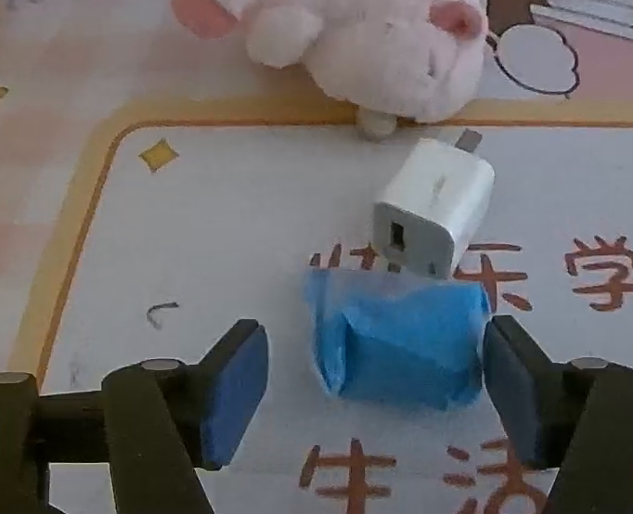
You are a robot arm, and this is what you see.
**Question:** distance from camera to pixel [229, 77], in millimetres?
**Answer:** 260 millimetres

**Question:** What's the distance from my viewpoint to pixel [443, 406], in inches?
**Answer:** 6.0 inches

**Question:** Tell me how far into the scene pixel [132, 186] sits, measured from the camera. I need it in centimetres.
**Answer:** 23.0 centimetres

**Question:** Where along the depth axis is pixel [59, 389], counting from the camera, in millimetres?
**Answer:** 186 millimetres

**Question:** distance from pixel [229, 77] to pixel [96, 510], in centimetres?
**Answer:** 16.8 centimetres

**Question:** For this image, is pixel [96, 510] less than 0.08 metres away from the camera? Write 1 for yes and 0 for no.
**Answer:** 0

